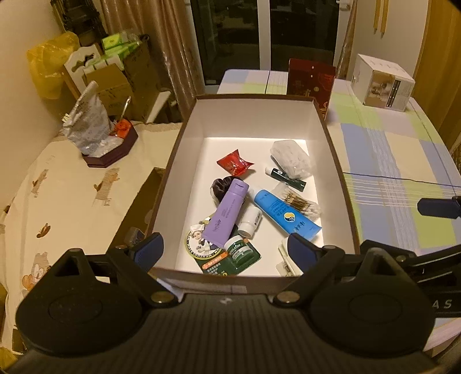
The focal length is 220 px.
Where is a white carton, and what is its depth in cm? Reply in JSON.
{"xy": [382, 83], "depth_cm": 47.1}
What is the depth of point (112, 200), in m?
0.75
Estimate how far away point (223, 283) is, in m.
0.22
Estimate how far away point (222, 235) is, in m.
0.33
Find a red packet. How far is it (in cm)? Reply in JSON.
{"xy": [235, 163], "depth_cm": 40.6}
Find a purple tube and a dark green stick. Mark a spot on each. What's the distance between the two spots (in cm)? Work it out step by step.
Purple tube: pixel (226, 214), depth ≈ 33.1 cm
Dark green stick: pixel (285, 177), depth ≈ 39.4 cm
Offset across the image ≈ 12.6 cm
Depth offset = 39.4 - 33.1 = 6.3 cm
Straight-line distance = √(offset across the image² + depth offset²) = √(12.6² + 6.3²) = 14.1 cm
